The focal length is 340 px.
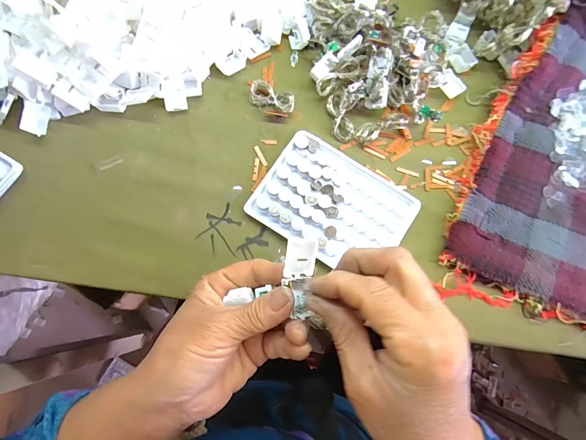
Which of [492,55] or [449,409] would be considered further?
[492,55]

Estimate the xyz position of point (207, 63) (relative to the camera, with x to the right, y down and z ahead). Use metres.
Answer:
(-0.081, -0.148, 0.320)

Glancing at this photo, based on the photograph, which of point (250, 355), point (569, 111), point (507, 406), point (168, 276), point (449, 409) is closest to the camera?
point (449, 409)

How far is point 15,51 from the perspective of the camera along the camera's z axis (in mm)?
281

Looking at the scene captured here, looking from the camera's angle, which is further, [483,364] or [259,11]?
[483,364]

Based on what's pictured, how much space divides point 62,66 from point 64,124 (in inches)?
1.91

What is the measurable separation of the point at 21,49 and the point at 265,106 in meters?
0.209

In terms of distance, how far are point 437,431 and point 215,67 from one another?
32.9 cm

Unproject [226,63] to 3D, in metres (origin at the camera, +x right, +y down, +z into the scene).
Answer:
(-0.064, -0.150, 0.327)

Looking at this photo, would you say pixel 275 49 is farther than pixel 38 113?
Yes

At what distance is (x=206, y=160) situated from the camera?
306 mm

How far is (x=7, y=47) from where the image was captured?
0.918 feet

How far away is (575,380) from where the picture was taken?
2.869ft

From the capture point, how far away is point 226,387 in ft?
0.760

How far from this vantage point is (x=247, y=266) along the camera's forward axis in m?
0.242

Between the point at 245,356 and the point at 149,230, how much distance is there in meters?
0.136

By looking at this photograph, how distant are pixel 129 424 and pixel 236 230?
15.5 centimetres

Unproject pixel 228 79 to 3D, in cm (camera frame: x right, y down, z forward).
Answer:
(-6.3, -13.6, 32.8)

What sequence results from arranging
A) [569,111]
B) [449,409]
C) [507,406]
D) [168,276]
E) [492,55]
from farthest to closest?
[507,406] → [492,55] → [569,111] → [168,276] → [449,409]

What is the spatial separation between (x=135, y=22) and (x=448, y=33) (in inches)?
11.87

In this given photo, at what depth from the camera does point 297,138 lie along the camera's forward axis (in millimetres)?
310

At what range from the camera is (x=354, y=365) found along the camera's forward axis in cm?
18.4

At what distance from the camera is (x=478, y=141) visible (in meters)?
0.321
